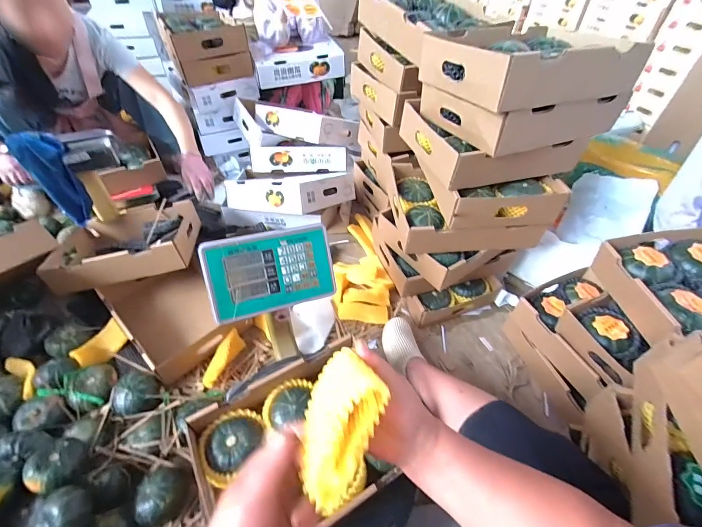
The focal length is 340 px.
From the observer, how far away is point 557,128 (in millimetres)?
758

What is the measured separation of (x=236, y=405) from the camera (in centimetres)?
63.7

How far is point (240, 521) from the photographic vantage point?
0.838 feet

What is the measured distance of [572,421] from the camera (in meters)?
0.790

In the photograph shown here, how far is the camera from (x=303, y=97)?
1.549 metres

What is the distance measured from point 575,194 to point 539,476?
3.331 feet

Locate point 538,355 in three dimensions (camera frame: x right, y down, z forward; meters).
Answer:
(0.462, 0.226, 0.849)

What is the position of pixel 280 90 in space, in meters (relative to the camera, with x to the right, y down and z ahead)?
(-0.302, -0.746, 1.484)

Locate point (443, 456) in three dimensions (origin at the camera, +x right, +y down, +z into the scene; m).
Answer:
(0.084, 0.176, 0.315)

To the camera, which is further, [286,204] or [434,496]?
[286,204]

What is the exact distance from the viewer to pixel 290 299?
695 mm

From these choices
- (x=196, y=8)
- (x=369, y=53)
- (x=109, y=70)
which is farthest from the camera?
(x=196, y=8)

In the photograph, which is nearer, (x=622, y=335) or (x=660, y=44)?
(x=622, y=335)

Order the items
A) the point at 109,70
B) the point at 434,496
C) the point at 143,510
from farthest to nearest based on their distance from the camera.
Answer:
the point at 109,70 > the point at 143,510 > the point at 434,496

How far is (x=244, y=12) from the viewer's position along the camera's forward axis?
6.060ft

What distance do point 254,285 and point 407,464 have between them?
0.435 meters

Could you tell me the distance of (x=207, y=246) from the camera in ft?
2.033

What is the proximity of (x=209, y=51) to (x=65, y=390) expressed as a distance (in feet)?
3.804

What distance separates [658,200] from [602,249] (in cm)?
41.0

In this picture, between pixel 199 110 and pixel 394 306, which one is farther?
pixel 199 110

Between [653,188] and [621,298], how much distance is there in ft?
1.416

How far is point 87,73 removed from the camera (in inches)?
42.90

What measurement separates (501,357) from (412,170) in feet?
1.821
